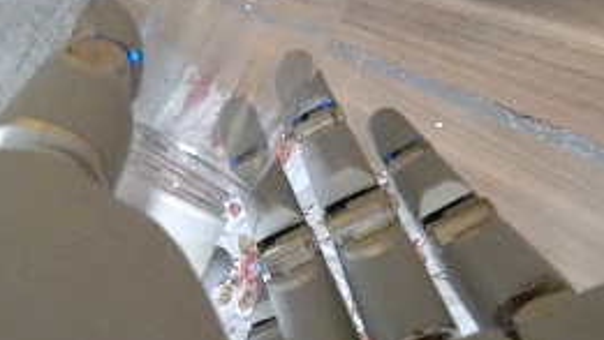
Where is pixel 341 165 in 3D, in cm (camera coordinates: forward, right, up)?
(14.6, 1.0, 0.0)

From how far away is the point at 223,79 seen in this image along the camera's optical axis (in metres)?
0.13

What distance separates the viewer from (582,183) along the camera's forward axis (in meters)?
0.29

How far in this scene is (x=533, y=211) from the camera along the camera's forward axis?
37.0cm

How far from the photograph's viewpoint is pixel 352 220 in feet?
0.45

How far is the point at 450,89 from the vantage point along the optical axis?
0.946 ft

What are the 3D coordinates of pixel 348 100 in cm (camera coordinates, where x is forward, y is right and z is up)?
(42.4, 3.2, 4.7)

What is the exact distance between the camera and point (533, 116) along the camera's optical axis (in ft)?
0.85

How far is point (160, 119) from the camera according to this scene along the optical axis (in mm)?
126

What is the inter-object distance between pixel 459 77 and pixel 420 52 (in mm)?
22

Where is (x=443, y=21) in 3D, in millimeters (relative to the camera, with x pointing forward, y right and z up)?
(237, 56, 55)

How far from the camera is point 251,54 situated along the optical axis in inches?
5.09

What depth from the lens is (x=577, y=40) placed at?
7.65 inches
